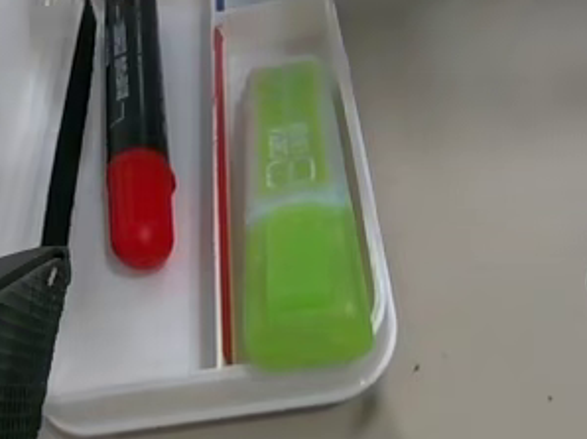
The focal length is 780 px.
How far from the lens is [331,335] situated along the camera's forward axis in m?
0.161

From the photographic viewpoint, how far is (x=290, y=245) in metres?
0.174

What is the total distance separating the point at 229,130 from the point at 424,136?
0.185ft

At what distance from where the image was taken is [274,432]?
170 millimetres

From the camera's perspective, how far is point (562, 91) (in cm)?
22.5

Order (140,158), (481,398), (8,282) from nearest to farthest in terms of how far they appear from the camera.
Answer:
(8,282)
(481,398)
(140,158)

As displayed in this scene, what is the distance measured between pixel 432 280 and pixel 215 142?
2.71 inches

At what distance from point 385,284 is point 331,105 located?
0.061m

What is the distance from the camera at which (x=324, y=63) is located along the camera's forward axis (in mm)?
233

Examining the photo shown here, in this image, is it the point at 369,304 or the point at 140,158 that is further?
the point at 140,158

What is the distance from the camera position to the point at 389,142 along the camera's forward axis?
222mm

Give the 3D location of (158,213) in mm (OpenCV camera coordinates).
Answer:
(-35, -1, 200)

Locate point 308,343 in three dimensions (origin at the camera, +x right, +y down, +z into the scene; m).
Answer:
(0.003, 0.026, 0.161)

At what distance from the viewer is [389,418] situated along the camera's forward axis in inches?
6.60

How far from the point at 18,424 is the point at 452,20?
0.676 ft

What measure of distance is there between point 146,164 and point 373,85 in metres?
0.075

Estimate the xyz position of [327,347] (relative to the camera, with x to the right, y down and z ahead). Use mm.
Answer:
(7, 27, 161)

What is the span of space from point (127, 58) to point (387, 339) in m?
0.123

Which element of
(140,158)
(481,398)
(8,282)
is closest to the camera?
(8,282)

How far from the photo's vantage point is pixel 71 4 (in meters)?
0.266

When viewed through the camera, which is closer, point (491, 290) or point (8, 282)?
point (8, 282)

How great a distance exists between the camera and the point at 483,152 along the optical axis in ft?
0.702

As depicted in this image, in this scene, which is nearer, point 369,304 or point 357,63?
point 369,304
